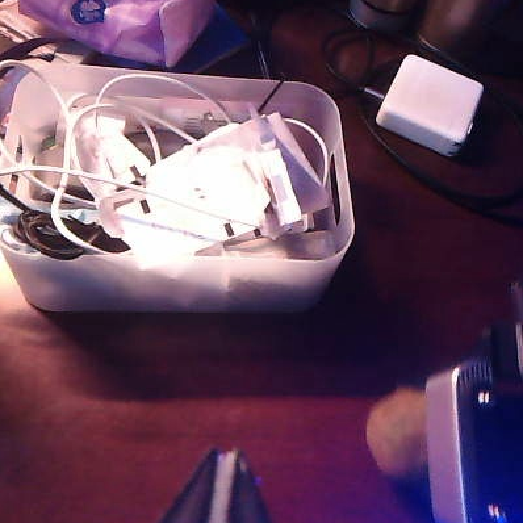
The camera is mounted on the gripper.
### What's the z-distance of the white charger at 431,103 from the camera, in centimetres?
roughly 53.5 centimetres

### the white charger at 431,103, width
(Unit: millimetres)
roughly 79 millimetres

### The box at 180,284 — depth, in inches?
roughly 15.3 inches

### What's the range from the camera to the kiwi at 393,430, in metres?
roughly 0.371 metres

